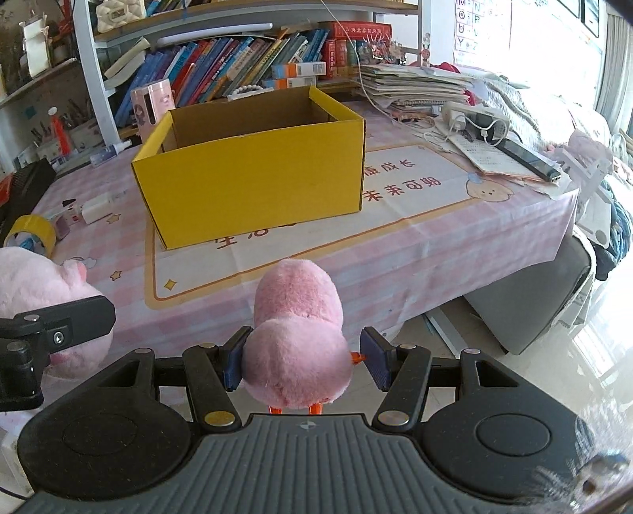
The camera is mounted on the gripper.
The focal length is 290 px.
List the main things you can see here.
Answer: There is a yellow box, pink plush toys, a black gripper, a table with a checked cover, books on a shelf, a pile of papers, a roll of yellow tape and some white cables.
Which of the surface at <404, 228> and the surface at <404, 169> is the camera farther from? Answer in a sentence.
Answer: Of the surface at <404, 228> and the surface at <404, 169>, the more distant from the viewpoint is the surface at <404, 169>.
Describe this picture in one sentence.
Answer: A black gripper is around a pink plush toy in front of a cluttered table with a pink checked cover, where an open yellow box sits below a shelf of books.
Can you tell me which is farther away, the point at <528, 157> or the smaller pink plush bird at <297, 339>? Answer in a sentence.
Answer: Of the point at <528, 157> and the smaller pink plush bird at <297, 339>, the one farther from the camera is the point at <528, 157>.
